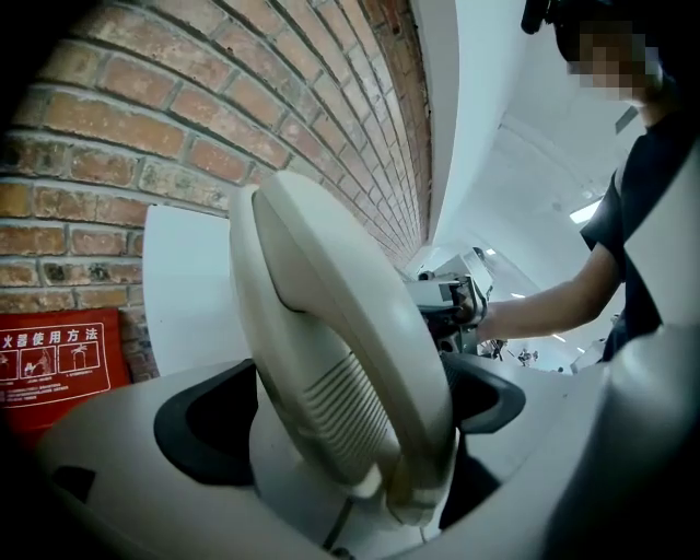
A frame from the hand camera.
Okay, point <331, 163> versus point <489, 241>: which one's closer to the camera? point <331, 163>
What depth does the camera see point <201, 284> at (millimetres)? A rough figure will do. 158
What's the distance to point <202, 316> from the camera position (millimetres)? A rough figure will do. 145
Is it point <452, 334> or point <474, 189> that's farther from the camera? point <474, 189>
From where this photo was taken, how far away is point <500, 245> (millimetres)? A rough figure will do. 2394
